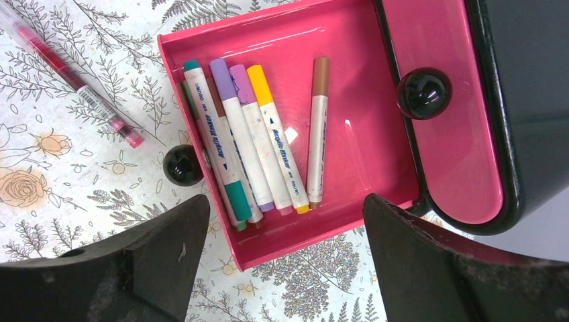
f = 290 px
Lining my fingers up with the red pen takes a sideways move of 18.8 cm left.
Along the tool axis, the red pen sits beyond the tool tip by 12.1 cm.
